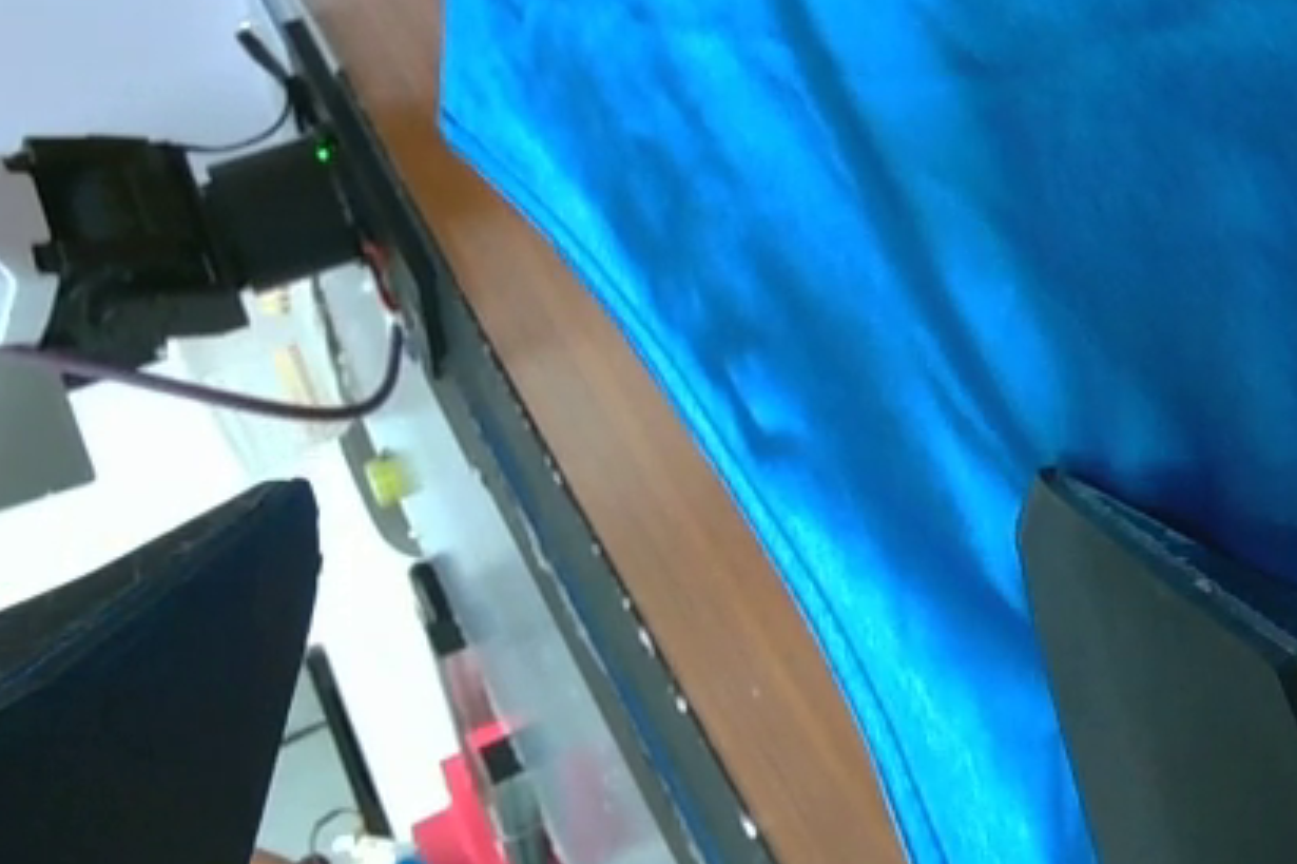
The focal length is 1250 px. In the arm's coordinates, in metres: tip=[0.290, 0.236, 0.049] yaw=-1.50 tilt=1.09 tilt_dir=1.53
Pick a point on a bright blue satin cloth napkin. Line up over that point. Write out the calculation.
Bright blue satin cloth napkin: pixel (1045, 14)
Going straight down, the gripper lands at: (935, 388)
Gap right in the picture ≈ 0.006 m
Gap up in the picture ≈ 0.057 m
Picture right, in the arm's axes = (cos(yaw), sin(yaw)) = (cos(-1.50), sin(-1.50)) = (0.071, -0.997)
Picture up, in the arm's axes = (-sin(yaw), cos(yaw)) = (0.997, 0.071)
Move = gap right · picture right + gap up · picture up = 0.006 · (0.071, -0.997) + 0.057 · (0.997, 0.071) = (0.057, -0.002) m
Target = tip + move = (0.290, 0.236) + (0.057, -0.002) = (0.347, 0.234) m
Length of the move = √(0.057² + (-0.002)²) = 0.057 m
Lined up before moving (within 0.02 m)? 0.057 ≥ 0.02, so no
